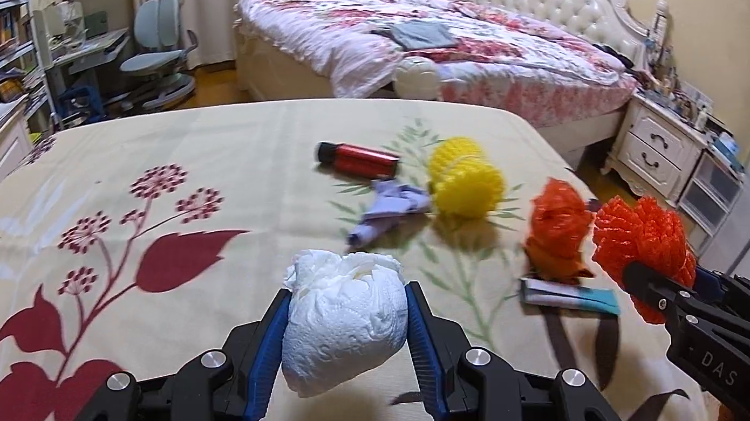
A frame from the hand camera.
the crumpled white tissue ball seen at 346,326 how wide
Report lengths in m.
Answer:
0.038
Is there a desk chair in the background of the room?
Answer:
Yes, at the upper left.
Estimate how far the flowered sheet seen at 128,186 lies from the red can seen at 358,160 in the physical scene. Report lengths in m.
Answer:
0.218
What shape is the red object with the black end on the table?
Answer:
It is shaped like a cylinder.
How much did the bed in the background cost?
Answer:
Can't tell from the photo.
